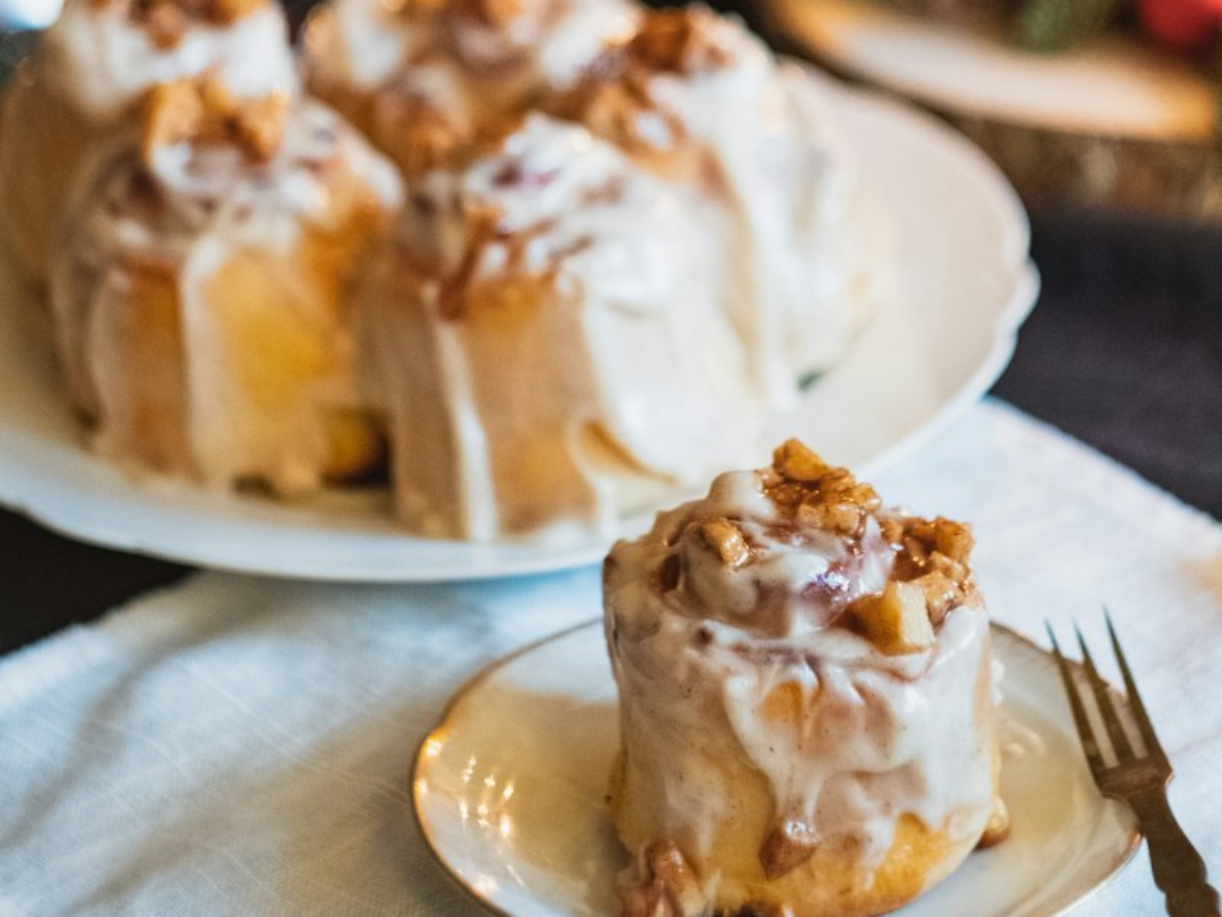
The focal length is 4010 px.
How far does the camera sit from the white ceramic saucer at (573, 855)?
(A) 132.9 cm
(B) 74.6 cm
B
